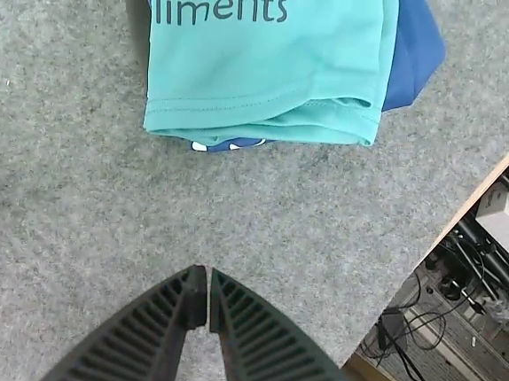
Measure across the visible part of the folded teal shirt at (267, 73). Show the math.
Actual size ≈ 13.3 cm
Endpoints: (149, 73), (388, 73)
Apparent size = 388 − 149 = 239 px
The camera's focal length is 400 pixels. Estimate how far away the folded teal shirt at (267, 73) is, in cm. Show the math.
Depth = focal length × actual size ÷ apparent size = 400 × 13.3 ÷ 239 = 22.3 cm
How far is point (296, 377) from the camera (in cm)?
8.6
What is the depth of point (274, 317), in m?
0.106
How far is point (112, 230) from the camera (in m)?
0.270
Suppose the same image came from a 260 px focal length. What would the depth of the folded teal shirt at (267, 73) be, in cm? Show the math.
Depth = focal length × actual size ÷ apparent size = 260 × 13.3 ÷ 239 = 14.5 cm
